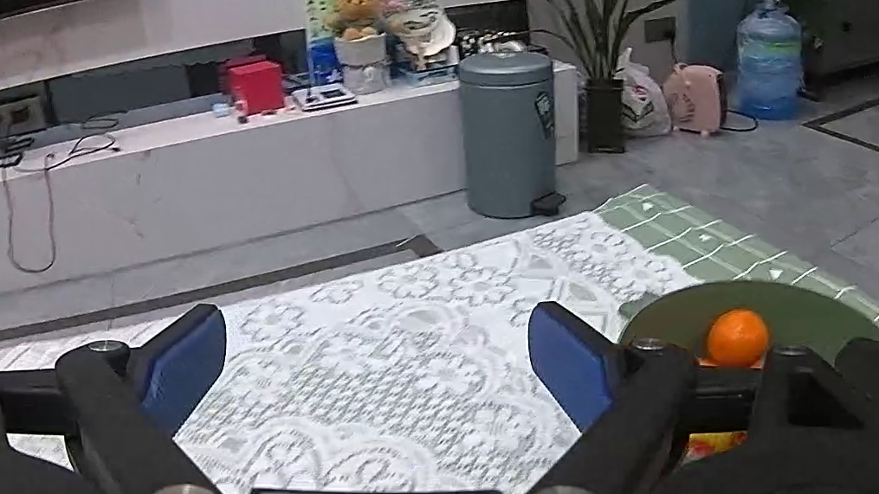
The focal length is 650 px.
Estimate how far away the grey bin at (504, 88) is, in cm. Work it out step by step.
True span ≈ 23.8 cm
Edge pixels: (463, 136), (554, 132)
Span in pixels = sqrt((554 - 463)^2 + (136 - 132)^2) = 91 px
Depth = focal length * true span / span in pixels = 650 * 23.8 / 91 = 170.0 cm
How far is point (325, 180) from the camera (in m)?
1.730
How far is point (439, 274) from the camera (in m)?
0.641
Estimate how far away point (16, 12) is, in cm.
149.1
